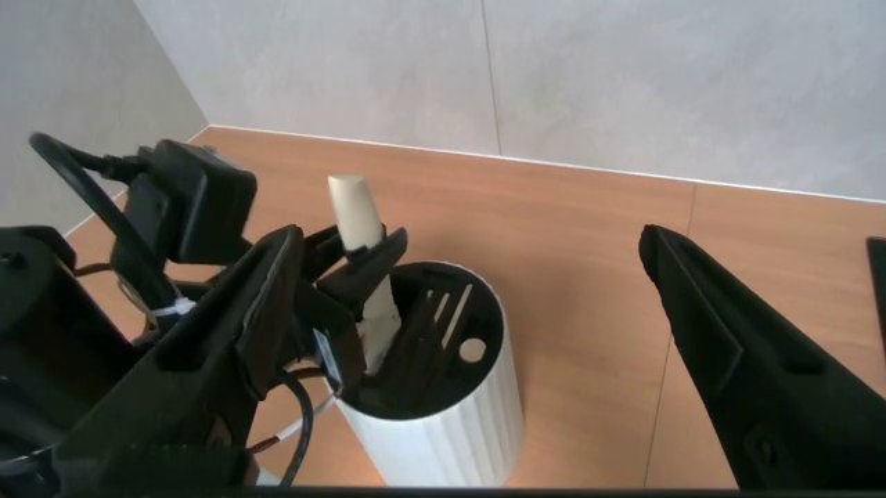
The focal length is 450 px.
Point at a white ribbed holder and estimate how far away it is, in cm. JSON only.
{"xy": [450, 448], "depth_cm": 33.5}
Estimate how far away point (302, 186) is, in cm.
89.2
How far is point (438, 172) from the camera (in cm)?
84.6
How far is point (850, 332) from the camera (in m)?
0.484
